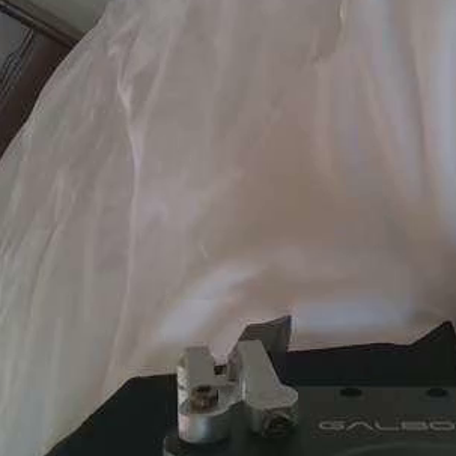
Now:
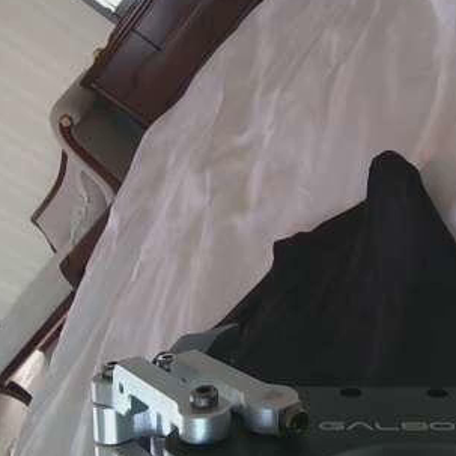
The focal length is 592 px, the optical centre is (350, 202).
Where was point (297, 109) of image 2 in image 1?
[15, 289]
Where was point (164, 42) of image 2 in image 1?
out of view
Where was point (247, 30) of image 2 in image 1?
[13, 153]
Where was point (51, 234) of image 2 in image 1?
out of view
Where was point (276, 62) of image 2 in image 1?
[22, 205]
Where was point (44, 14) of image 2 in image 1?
out of view
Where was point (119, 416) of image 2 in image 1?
moved
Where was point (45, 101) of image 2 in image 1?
out of view
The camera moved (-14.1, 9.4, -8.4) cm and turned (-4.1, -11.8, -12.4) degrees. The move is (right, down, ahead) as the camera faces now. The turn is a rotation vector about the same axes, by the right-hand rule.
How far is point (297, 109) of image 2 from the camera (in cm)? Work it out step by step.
Same point in image 1: (15, 289)
Lens distortion: small
With the camera's turn undone = (15, 289) rotated by (4.1, 11.8, 12.4) degrees = (156, 186)
Parallax in x = 156 − 297 = -141 px
Pixels from centre = 156 − 350 = -194 px
Depth = (focal length × move right − pixels from centre × move ahead) / parallax = (592 × (-14.1) − (-194) × (-8.4)) / (-141) = (-8347.2 − 1629.6) / (-141) = -9976.8 / (-141) = 70.8 cm
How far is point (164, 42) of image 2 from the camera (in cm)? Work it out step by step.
Same point in image 1: out of view, so can't triangulate
Depth ≈ 287.2 cm
